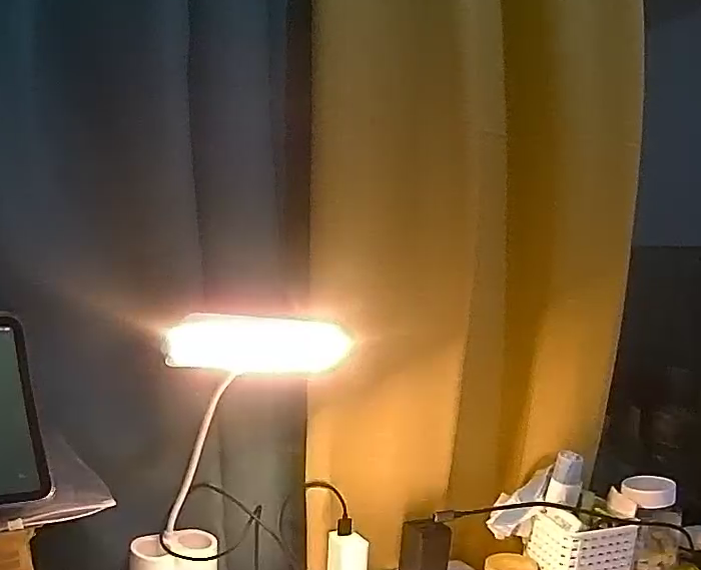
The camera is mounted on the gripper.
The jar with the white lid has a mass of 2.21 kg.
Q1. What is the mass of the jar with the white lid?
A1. 2.21 kg

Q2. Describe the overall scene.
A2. A cluttered surface stands in front of dark and yellow curtains in a dim room. There is a bright light on a bendy neck, along with some cables, and the corner of a dark-framed screen shows at the left edge. On the right are a woven-look container filled with odds and ends and a clear jar with a white lid.

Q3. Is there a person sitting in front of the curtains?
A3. No, nobody is visible in front of the curtains.

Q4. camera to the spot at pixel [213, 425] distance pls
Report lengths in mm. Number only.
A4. 548

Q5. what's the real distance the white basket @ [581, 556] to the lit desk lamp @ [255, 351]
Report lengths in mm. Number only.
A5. 374

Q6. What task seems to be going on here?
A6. No clear task is visible

